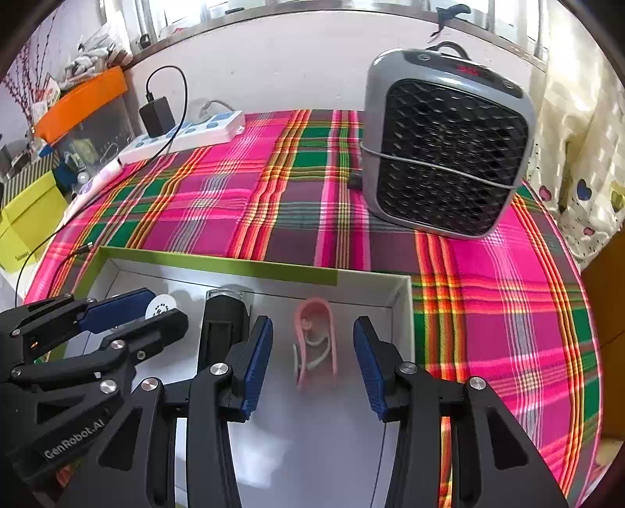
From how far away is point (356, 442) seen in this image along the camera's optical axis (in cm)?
9.7

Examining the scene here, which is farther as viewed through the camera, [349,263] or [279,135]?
[279,135]

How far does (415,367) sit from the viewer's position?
2.98 inches

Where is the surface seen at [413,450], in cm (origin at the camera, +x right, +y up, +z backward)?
(2.6, -4.7, -4.2)

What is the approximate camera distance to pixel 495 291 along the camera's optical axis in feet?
0.459

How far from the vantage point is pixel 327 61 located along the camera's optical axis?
1.061 feet

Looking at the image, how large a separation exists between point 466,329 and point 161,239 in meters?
0.255

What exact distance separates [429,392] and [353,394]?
0.060m

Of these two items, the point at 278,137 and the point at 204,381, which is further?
the point at 278,137

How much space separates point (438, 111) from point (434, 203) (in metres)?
0.063

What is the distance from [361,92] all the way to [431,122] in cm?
35.4

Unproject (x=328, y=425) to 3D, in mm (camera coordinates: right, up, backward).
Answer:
(9, -85, -104)

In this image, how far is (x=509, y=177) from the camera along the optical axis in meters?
0.104

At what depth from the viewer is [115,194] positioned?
0.868 feet

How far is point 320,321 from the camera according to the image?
12.3 cm

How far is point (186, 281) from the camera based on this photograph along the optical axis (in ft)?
0.509

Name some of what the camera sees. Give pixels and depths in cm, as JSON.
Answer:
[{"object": "plaid cloth", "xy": [274, 203], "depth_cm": 20.4}, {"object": "grey heater", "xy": [447, 156], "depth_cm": 11.6}]
